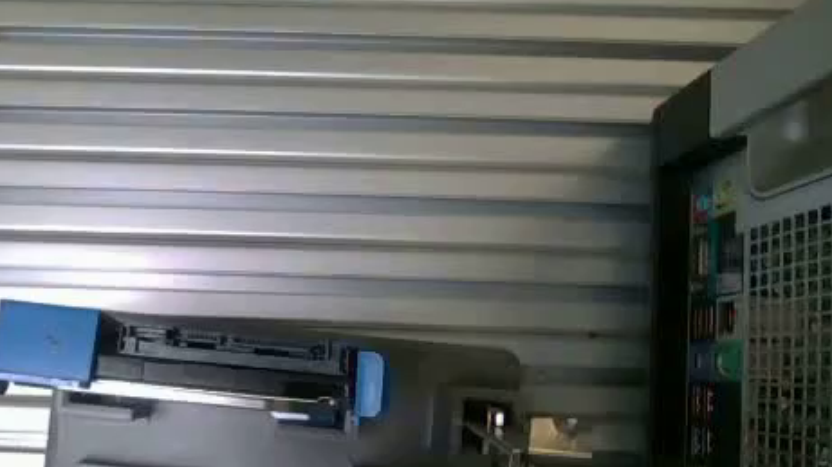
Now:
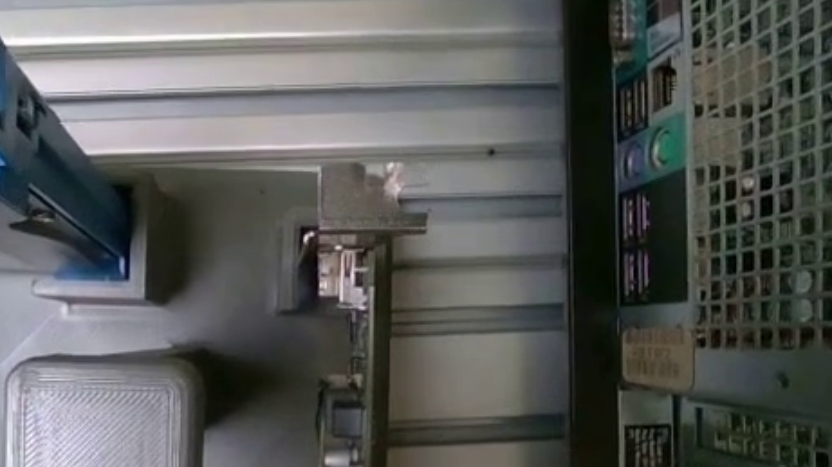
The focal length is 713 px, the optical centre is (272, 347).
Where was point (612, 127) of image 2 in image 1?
[686, 332]
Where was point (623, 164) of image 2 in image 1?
[693, 360]
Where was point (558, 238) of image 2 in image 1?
[641, 403]
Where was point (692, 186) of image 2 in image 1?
[745, 393]
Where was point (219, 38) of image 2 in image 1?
[397, 241]
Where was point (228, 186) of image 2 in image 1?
[399, 351]
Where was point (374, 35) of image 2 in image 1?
[511, 245]
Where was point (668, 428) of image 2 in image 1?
out of view
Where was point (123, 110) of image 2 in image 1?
[324, 289]
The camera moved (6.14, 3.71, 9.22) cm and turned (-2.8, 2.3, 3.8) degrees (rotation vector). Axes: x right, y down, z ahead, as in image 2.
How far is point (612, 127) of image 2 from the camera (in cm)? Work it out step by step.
In image 1: (686, 332)
Lens distortion: small
Without the rotation = (686, 332) rotated by (2.8, -2.3, -3.8) degrees = (647, 272)
Disparity in y = 272 - 127 = 145 px
Pixels from centre = 272 - 347 = -75 px
Depth = (focal length · move down - pixels from centre · move ahead) / disparity = (713 · 3.71 - (-75) · 9.22) / 145 = (2645.23 - (-691.5)) / 145 = 3336.73 / 145 = 23.0 cm
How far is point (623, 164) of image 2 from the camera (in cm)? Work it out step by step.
In image 1: (693, 360)
Lens distortion: small
Without the rotation = (693, 360) rotated by (2.8, -2.3, -3.8) degrees = (655, 299)
Disparity in y = 299 - 164 = 135 px
Pixels from centre = 299 - 347 = -48 px
Depth = (focal length · move down - pixels from centre · move ahead) / disparity = (713 · 3.71 - (-48) · 9.22) / 135 = (2645.23 - (-442.56)) / 135 = 3087.79 / 135 = 22.9 cm
